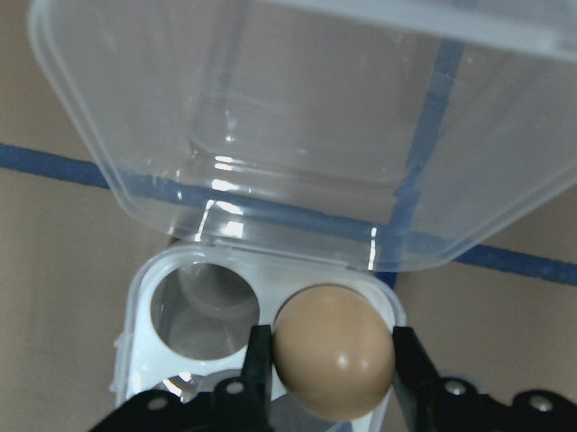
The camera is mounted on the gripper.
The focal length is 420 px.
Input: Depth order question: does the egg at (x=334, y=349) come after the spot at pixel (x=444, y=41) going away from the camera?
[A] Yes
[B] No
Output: B
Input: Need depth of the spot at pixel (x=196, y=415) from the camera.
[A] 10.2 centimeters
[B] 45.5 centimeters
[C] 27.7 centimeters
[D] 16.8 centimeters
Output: A
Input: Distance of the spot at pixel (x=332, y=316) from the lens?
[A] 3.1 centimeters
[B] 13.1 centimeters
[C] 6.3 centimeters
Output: B
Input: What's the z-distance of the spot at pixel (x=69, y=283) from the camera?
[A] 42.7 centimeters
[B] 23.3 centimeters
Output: B
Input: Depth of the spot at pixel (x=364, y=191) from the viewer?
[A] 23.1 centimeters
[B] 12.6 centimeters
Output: A
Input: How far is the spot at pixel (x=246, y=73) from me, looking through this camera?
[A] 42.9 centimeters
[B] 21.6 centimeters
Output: B
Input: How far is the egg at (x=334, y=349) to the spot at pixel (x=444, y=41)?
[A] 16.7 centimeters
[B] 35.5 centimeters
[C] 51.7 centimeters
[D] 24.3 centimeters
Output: A
